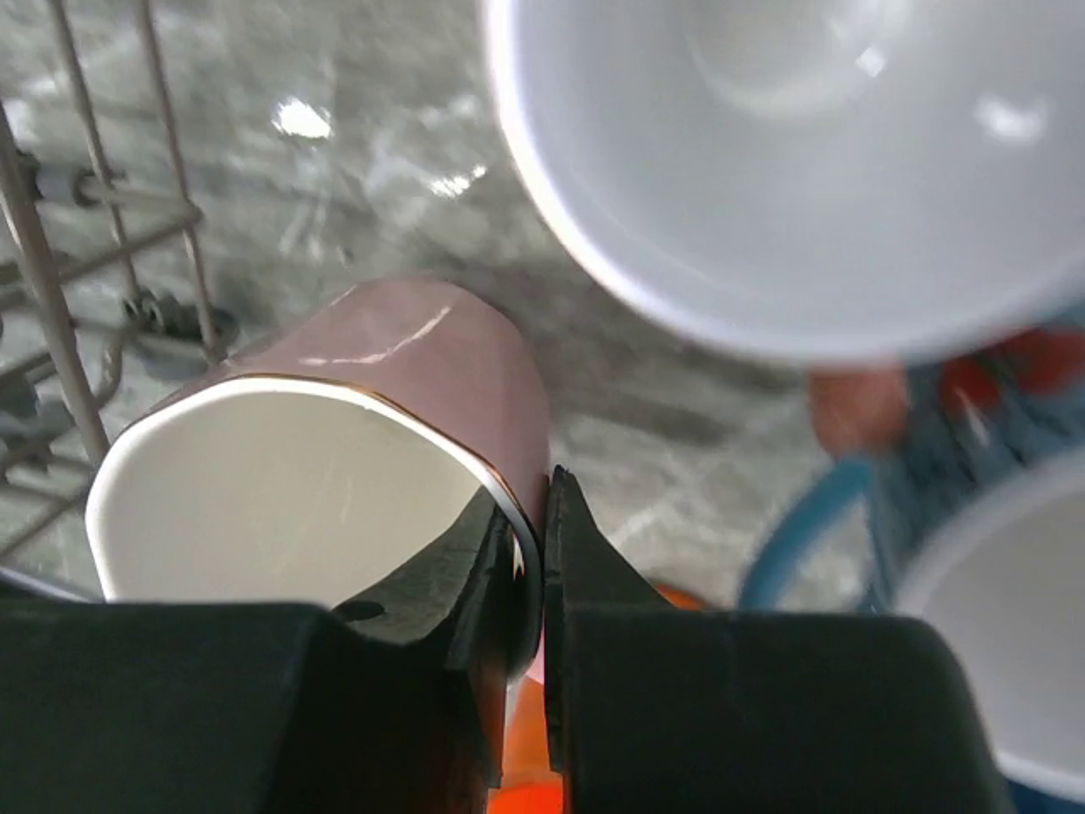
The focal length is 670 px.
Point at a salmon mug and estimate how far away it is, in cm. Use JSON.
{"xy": [292, 475], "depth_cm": 16.3}
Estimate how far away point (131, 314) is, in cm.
20.1
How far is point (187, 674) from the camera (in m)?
0.03
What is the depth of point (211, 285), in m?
0.24
